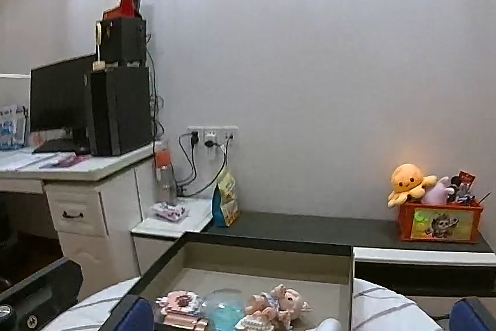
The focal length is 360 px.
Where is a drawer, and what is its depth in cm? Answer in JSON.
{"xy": [74, 208], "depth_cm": 115.0}
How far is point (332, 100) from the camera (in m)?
1.430
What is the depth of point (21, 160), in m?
1.330
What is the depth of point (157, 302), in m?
0.432
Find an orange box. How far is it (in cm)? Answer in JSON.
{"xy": [422, 221], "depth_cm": 131.6}
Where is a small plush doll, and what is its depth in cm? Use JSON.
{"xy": [409, 185], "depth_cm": 132.7}
